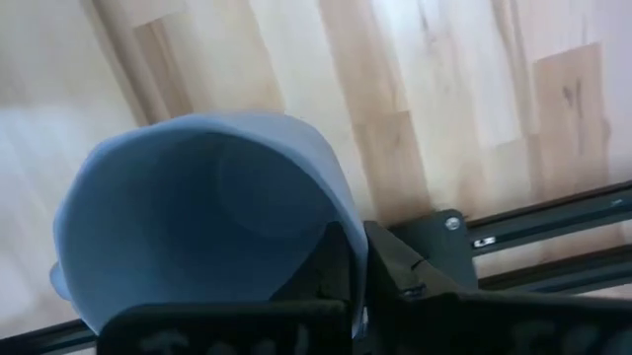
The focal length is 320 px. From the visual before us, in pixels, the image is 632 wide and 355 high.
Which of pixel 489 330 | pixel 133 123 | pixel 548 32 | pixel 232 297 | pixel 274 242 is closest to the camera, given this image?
pixel 489 330

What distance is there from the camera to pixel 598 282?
0.818ft

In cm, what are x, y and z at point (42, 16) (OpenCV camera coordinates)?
(-19.5, -11.6, 22.7)

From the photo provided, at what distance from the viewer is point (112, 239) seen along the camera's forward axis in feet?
0.358

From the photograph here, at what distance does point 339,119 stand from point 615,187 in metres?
0.215

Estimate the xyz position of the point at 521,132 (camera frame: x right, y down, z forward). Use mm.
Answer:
(151, -34, 235)

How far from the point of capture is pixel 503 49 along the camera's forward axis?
22.0 cm

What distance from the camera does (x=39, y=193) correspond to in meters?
0.267

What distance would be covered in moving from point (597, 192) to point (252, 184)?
0.258 meters

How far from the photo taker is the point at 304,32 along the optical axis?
22.3 cm

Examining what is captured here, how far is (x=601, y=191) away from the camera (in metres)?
0.241

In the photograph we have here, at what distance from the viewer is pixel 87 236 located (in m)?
0.099

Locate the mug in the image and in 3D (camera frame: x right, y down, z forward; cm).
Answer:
[207, 227], at (-5.1, 2.3, 15.2)

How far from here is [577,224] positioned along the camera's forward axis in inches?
9.40

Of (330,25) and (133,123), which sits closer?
(330,25)

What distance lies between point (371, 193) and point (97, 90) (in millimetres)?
224

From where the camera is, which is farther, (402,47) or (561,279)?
(561,279)

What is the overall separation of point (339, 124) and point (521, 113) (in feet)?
0.434
